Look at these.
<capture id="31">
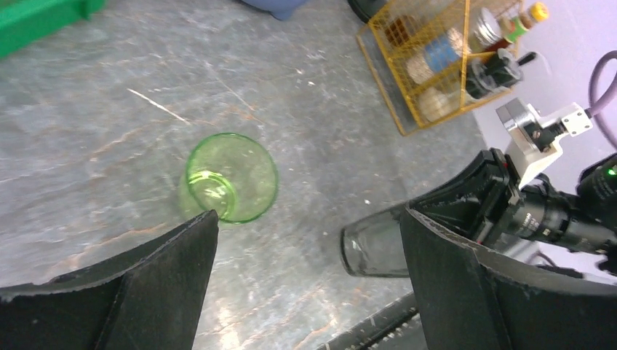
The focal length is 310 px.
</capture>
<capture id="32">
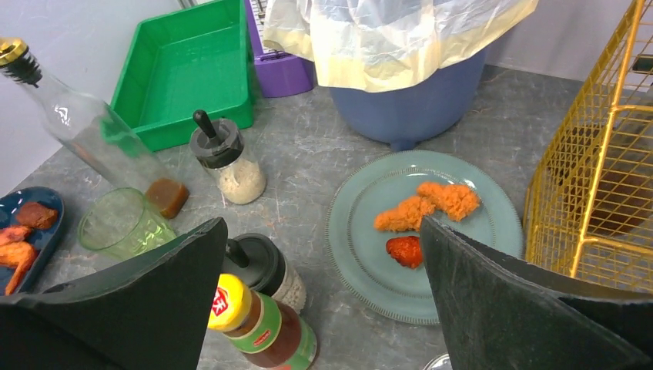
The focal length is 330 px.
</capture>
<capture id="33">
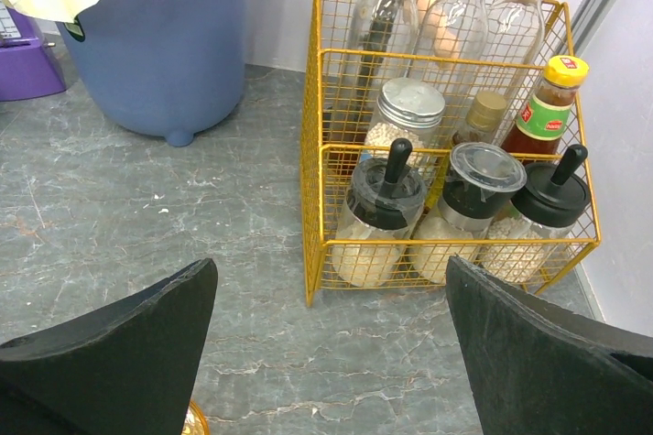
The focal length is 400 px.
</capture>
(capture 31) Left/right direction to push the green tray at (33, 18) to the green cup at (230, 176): right.
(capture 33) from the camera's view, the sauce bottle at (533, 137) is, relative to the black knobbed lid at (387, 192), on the right.
